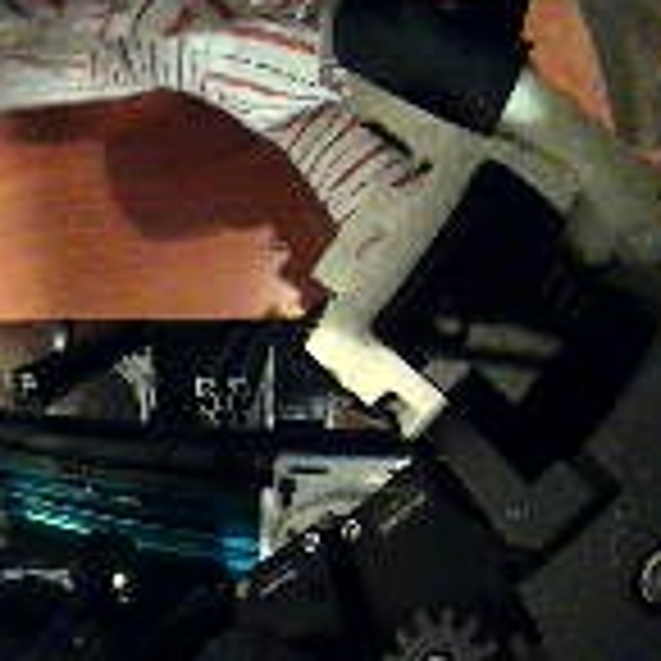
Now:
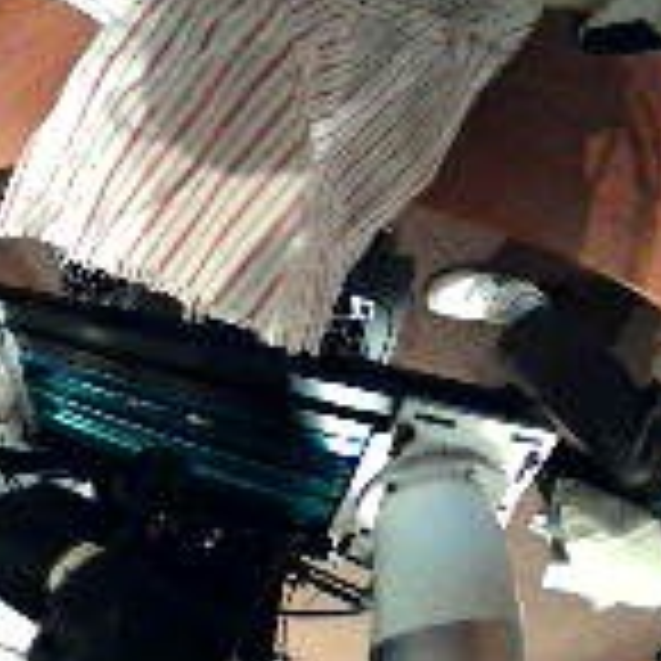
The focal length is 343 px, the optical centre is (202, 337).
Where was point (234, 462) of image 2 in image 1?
[164, 532]
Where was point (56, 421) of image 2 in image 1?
[21, 516]
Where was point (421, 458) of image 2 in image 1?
[308, 504]
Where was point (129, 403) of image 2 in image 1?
[77, 493]
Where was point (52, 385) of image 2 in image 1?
[15, 486]
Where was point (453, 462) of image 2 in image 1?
[337, 504]
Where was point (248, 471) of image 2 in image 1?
[180, 539]
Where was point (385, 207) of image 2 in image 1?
moved
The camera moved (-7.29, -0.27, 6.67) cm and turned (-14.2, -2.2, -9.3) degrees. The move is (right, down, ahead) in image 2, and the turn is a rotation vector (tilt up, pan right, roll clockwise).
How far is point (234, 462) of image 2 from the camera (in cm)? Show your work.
In image 1: (164, 532)
Lens distortion: too large to triangulate
Depth by eye ~ 28.2 cm
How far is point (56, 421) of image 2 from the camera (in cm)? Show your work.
In image 1: (21, 516)
Lens distortion: too large to triangulate
Depth by eye ~ 34.9 cm
